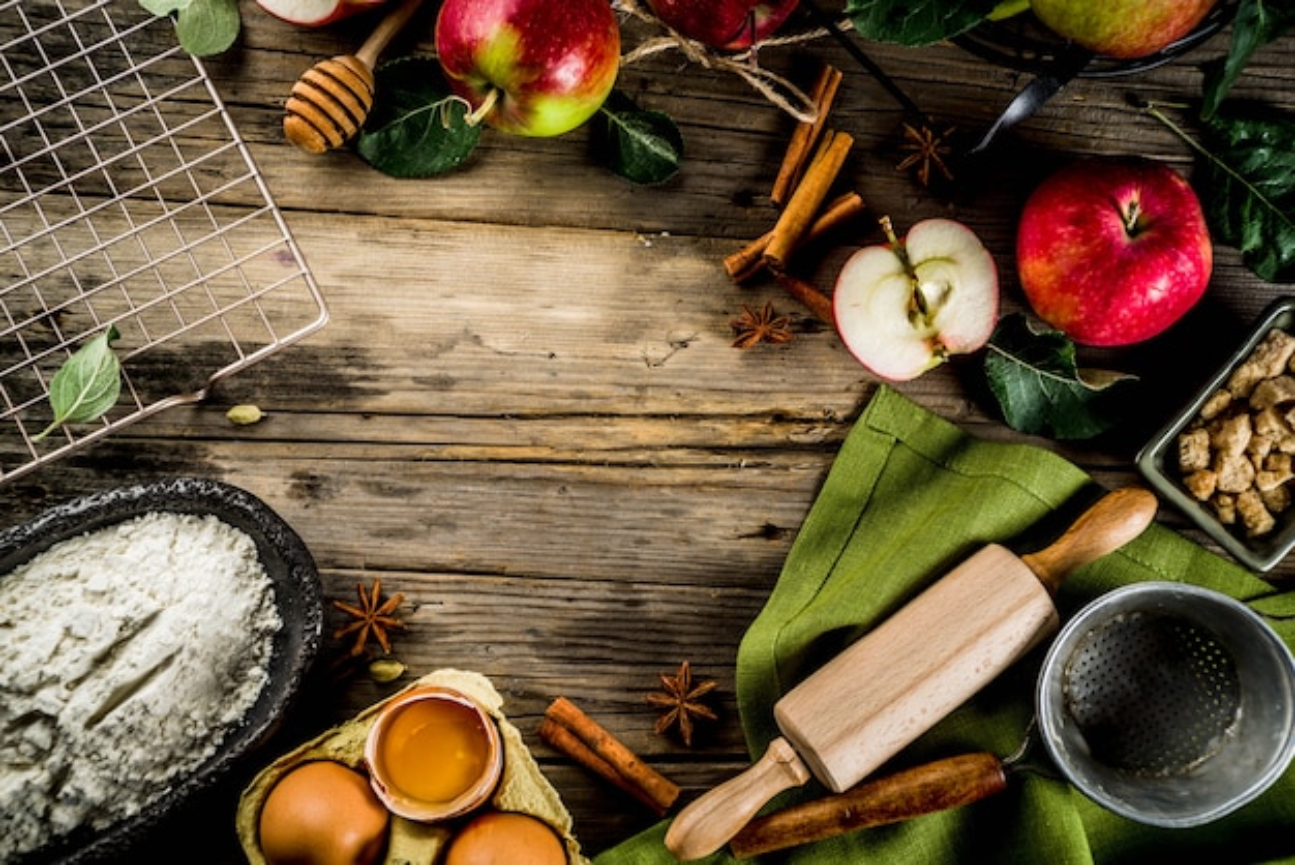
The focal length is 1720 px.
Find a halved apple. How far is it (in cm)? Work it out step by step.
Location: (917, 299)
Edges: (845, 342), (989, 255)
Size in the image = sqrt((989 - 845)^2 + (342 - 255)^2) = 168 px
Real size: about 6.7 cm
Distance = focal length * real size / size in the image = 1720 * 6.7 / 168 = 68.6 cm
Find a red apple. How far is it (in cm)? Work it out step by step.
Location: (1113, 249)
Edges: (1018, 270), (1209, 230)
Size in the image = sqrt((1209 - 1018)^2 + (270 - 230)^2) = 195 px
Real size: about 7.4 cm
Distance = focal length * real size / size in the image = 1720 * 7.4 / 195 = 65.3 cm
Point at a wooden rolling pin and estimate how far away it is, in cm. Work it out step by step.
Location: (911, 671)
Edges: (671, 849), (1147, 493)
Size in the image = sqrt((1147 - 671)^2 + (849 - 493)^2) = 594 px
Real size: about 21.8 cm
Distance = focal length * real size / size in the image = 1720 * 21.8 / 594 = 63.1 cm
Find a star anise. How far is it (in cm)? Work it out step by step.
Location: (683, 702)
Edges: (683, 741), (687, 663)
Size in the image = sqrt((687 - 683)^2 + (741 - 663)^2) = 78 px
Real size: about 3.1 cm
Distance = focal length * real size / size in the image = 1720 * 3.1 / 78 = 68.4 cm
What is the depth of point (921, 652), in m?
0.63
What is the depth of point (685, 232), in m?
0.70
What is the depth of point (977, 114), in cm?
70.6
